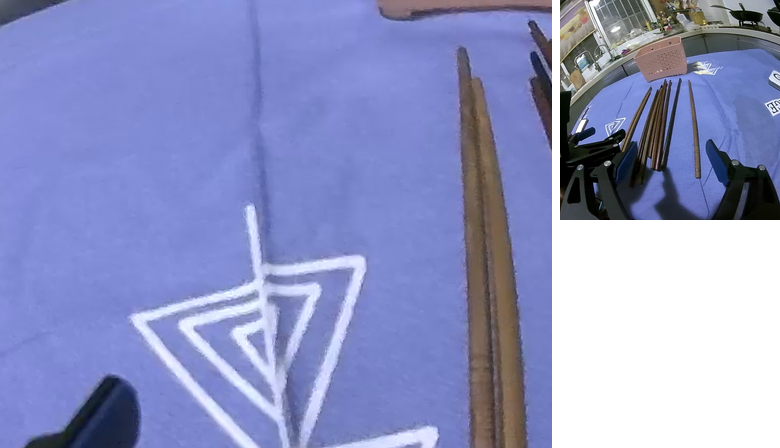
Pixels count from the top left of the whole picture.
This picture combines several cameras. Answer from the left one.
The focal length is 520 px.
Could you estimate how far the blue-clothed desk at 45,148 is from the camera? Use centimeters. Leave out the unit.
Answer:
24.7
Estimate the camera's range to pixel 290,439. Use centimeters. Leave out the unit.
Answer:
13.0
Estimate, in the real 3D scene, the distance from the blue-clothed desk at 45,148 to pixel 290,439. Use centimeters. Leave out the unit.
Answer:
19.3
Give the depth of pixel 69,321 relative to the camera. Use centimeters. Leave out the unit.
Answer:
17.1
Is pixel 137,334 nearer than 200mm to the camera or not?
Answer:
yes
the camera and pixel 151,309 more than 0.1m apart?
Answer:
yes
